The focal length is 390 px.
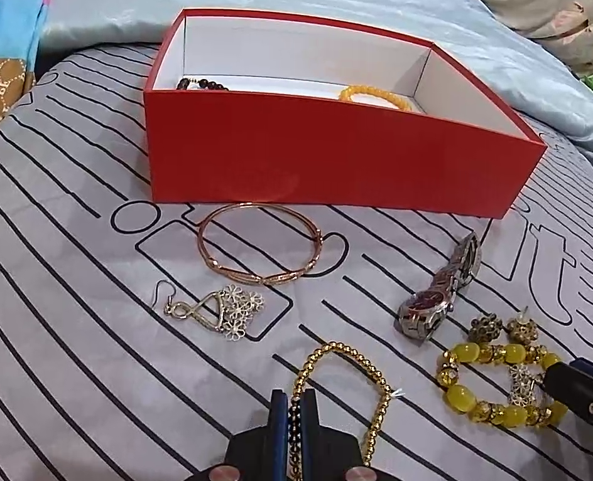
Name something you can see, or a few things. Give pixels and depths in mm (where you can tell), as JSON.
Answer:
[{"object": "rose-gold bangle", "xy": [257, 244]}, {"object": "red open box", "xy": [338, 150], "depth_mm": 189}, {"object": "silver flower earring", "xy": [223, 309], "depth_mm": 161}, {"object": "wristwatch", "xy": [441, 295], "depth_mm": 176}, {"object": "gold bead bracelet", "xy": [359, 370]}, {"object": "dark bead bracelet", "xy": [201, 82]}]

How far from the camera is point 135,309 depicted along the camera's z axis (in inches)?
5.98

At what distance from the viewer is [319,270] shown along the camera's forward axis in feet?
0.609

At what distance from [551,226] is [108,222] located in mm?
309

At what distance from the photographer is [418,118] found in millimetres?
177

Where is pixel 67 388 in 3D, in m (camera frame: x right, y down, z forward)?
(-0.089, 0.054, 0.122)

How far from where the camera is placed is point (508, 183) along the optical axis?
21.8 cm

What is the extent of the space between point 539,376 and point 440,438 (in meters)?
0.076

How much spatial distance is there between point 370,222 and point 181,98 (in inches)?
4.74

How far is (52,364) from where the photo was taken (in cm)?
12.6

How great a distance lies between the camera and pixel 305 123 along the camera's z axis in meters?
0.175

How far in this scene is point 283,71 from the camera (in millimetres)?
328

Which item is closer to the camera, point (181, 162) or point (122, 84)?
point (181, 162)

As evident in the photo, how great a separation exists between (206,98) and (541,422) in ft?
0.717

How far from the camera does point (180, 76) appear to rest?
11.56 inches

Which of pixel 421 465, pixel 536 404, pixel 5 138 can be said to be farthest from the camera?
pixel 5 138

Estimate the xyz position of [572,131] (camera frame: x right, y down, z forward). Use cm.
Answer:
(40.7, -18.1, 45.5)

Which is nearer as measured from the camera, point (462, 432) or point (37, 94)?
point (462, 432)
